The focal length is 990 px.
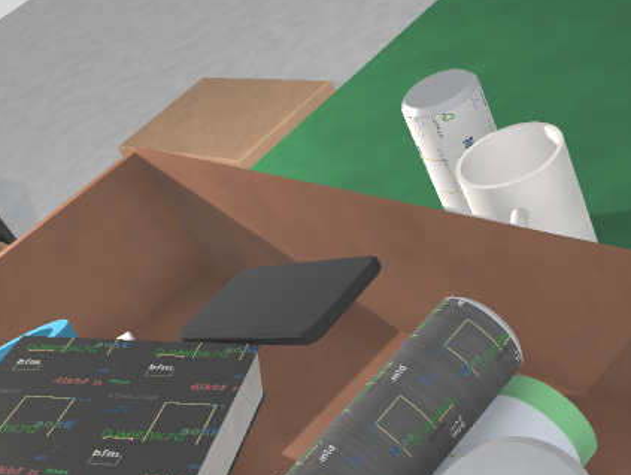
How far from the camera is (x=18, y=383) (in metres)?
0.546

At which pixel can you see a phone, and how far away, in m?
(282, 302), 0.573 m

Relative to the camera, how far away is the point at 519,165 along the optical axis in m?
0.618

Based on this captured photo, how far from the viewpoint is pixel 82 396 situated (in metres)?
0.529

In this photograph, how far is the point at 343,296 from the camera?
534mm

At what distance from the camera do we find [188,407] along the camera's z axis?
0.511m

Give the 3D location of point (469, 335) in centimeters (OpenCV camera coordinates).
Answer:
(7.4, 4.7, 47.2)

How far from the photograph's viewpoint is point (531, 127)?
59.8 cm

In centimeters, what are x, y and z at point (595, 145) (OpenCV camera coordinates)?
(21.7, -7.2, 75.8)

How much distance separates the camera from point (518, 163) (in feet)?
2.027

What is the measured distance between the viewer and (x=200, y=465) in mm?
466
